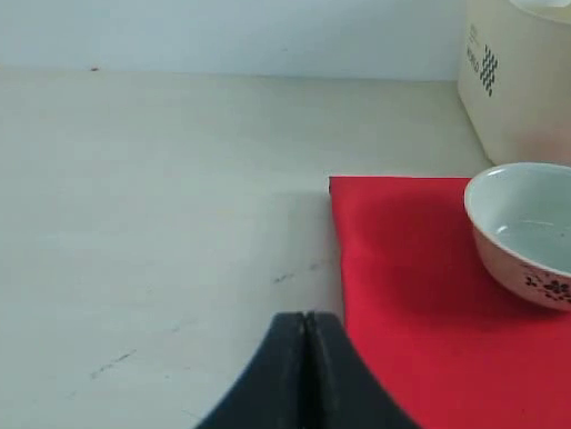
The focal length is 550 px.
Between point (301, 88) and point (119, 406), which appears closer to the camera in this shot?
point (119, 406)

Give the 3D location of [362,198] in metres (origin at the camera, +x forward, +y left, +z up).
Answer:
(0.440, -0.063, 0.013)

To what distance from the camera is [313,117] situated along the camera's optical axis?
586mm

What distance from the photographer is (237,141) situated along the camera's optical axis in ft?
1.773

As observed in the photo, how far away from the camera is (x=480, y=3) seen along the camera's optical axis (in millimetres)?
520

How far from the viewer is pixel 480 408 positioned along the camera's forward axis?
295mm

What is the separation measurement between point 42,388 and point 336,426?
0.288 m

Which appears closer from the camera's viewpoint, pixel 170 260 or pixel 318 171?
pixel 170 260

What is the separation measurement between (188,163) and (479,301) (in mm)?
282

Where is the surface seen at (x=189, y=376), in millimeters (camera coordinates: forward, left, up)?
(321, 55, -93)

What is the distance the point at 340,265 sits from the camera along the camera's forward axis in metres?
0.386

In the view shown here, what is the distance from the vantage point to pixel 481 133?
1.759 ft

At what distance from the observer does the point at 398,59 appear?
65.2 cm

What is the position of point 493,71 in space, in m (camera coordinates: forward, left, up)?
(0.492, -0.189, 0.130)

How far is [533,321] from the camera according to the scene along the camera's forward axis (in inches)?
13.49

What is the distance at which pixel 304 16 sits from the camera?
0.625m

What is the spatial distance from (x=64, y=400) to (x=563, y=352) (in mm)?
288

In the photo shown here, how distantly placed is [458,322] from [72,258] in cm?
26.8

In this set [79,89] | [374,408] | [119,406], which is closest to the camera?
[374,408]

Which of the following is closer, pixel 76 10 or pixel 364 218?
pixel 364 218

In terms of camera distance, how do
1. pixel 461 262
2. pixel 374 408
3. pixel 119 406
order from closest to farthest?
pixel 374 408 → pixel 119 406 → pixel 461 262

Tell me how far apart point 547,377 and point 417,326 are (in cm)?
7.6

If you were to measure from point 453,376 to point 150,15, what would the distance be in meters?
0.522
